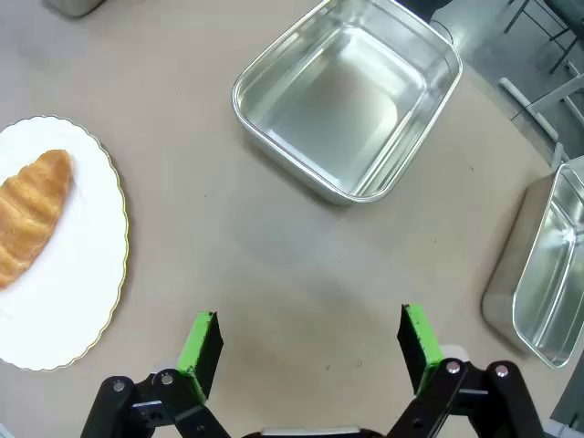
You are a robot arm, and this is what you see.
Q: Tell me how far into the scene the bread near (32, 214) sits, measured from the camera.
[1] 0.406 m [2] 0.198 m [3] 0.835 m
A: [2] 0.198 m
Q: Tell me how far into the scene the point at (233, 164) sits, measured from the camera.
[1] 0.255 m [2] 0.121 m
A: [1] 0.255 m
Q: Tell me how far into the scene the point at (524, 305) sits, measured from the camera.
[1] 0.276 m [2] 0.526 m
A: [1] 0.276 m
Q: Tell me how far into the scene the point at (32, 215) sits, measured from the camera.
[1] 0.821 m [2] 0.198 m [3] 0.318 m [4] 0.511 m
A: [2] 0.198 m
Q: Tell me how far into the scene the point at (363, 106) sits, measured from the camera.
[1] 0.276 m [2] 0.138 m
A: [1] 0.276 m
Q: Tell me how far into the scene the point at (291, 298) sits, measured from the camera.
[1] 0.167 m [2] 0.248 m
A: [2] 0.248 m
